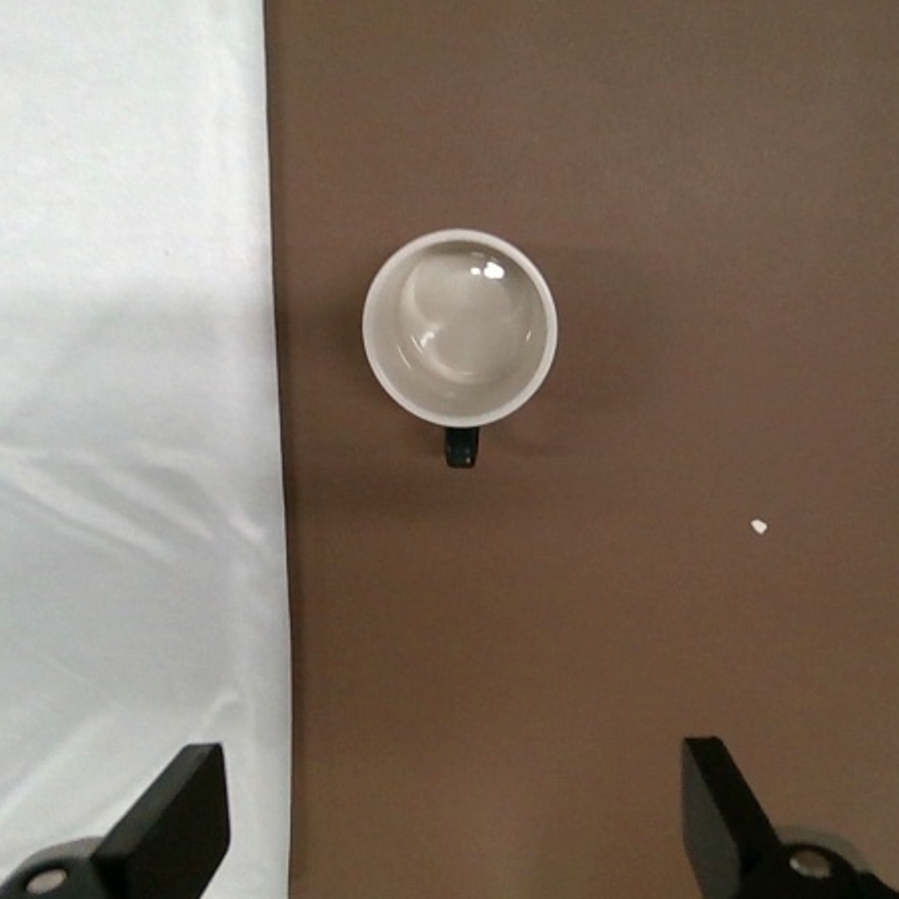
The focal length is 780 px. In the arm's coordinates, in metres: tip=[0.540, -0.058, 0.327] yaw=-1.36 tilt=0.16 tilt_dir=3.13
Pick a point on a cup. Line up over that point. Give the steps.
Cup: pixel (459, 307)
Going straight down, the gripper lands at: (502, 423)
Offset right in the image ≈ -0.025 m
Offset up in the image ≈ 0.071 m
Image right, in the arm's axes = (cos(yaw), sin(yaw)) = (cos(-1.36), sin(-1.36)) = (0.209, -0.978)
Image up, in the arm's axes = (-sin(yaw), cos(yaw)) = (0.978, 0.209)
Move = offset right × image right + offset up × image up = -0.025 × (0.209, -0.978) + 0.071 × (0.978, 0.209) = (0.064, 0.039) m
Goal = tip + move = (0.540, -0.058) + (0.064, 0.039) = (0.604, -0.019) m
Distance to move = √(0.064² + 0.039²) = 0.075 m
Lined up before moving (within 0.02 m)? 0.075 ≥ 0.02, so no
